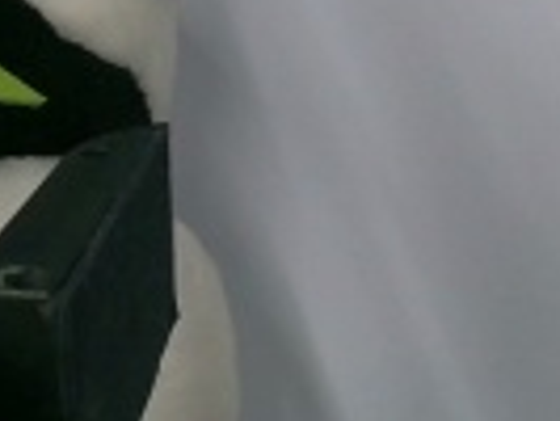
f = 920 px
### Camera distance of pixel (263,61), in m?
It's 0.286 metres away.

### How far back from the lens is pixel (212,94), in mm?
Close to 282 millimetres.

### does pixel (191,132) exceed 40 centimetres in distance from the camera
No

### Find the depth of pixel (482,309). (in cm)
Roughly 25.1 centimetres from the viewpoint.

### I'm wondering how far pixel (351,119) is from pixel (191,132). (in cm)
4.8 centimetres

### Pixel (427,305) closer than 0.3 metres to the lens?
Yes

